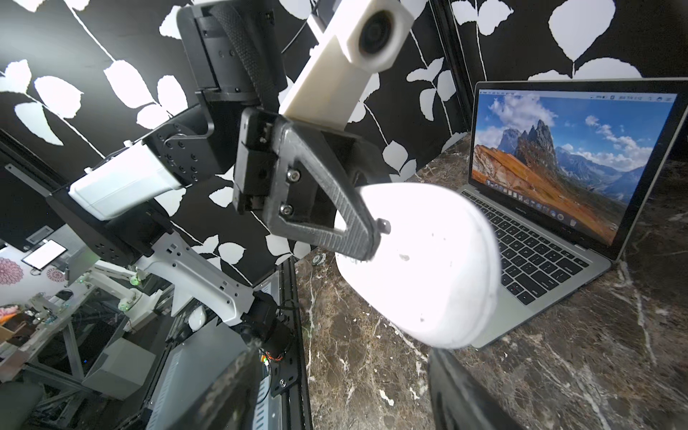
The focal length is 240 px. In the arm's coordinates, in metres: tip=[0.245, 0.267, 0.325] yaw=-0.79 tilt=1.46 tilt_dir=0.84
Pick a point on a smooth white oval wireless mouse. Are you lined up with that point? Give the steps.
Smooth white oval wireless mouse: pixel (428, 268)
Spot straight below the gripper: below the picture
Error right in the picture ≈ 0.044 m
Error up in the picture ≈ 0.010 m
Picture right, in the arm's axes = (cos(yaw), sin(yaw)) = (cos(-0.79), sin(-0.79)) = (0.704, -0.710)
Picture up, in the arm's axes = (-sin(yaw), cos(yaw)) = (0.710, 0.704)
Move = error right × picture right + error up × picture up = 0.044 × (0.704, -0.710) + 0.010 × (0.710, 0.704) = (0.038, -0.024) m
Target = tip + move = (0.245, 0.267) + (0.038, -0.024) = (0.283, 0.243) m
Distance to move = √(0.038² + (-0.024)²) = 0.045 m
Lined up (within 0.02 m)? 0.045 ≥ 0.02, so no
